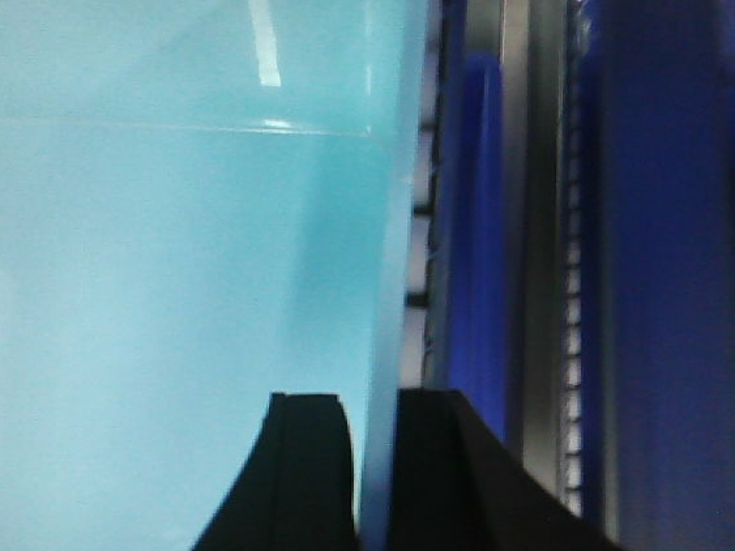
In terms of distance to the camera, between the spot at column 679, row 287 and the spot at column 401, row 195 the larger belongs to the spot at column 679, row 287.
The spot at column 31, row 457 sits 20.2 cm from the camera.
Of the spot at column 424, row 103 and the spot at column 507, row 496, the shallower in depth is the spot at column 507, row 496.
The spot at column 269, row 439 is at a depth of 9.5 cm.
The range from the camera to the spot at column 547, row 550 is 7.0 cm.
